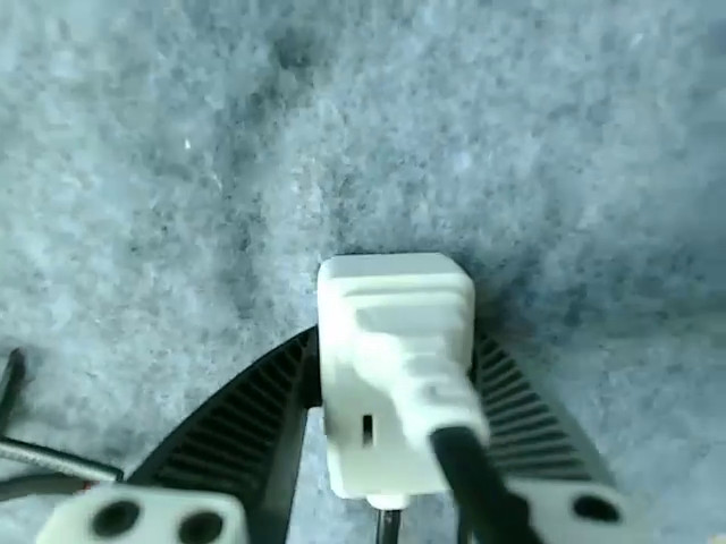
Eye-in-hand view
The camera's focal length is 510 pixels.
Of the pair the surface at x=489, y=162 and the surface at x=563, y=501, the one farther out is the surface at x=489, y=162.
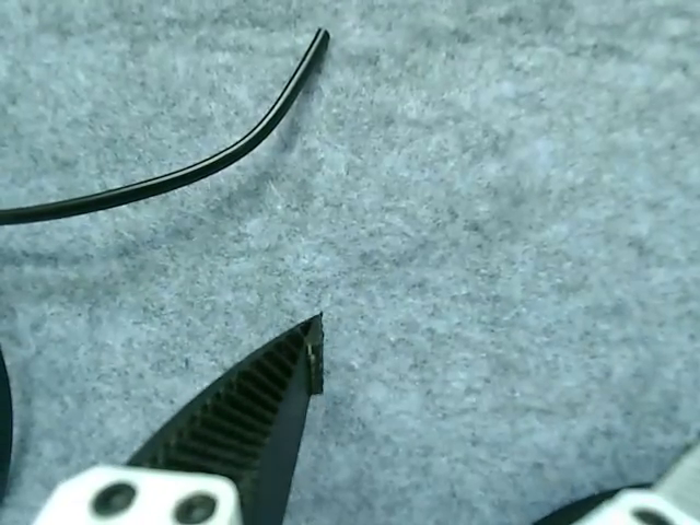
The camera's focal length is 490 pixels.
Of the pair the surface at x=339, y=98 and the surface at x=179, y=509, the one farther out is the surface at x=339, y=98.
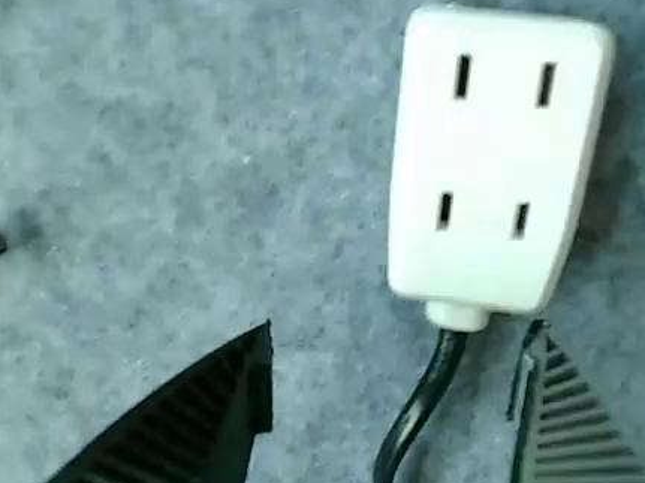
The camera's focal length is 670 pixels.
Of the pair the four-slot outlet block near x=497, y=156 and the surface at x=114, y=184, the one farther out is the surface at x=114, y=184.
